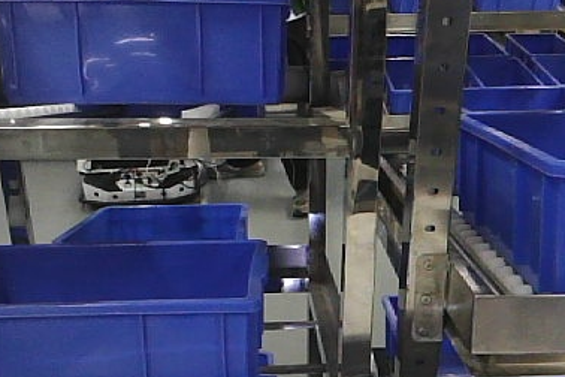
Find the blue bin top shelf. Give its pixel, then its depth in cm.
(54, 47), 119.3 cm
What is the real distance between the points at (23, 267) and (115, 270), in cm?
15.8
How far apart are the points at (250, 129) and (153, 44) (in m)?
0.450
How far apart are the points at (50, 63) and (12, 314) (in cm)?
48.7
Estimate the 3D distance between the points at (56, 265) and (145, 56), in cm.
37.9
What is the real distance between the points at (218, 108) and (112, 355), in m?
0.460
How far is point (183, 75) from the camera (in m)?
1.193
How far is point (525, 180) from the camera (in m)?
0.898
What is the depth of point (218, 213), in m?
1.646
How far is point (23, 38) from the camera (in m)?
1.184
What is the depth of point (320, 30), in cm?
147.9
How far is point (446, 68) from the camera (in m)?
0.824
